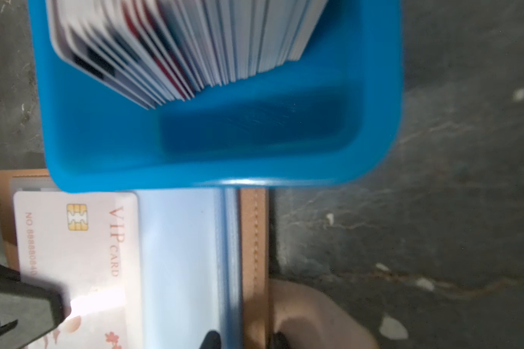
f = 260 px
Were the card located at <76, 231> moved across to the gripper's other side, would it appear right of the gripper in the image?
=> yes
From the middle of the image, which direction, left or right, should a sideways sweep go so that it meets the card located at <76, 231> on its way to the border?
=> left
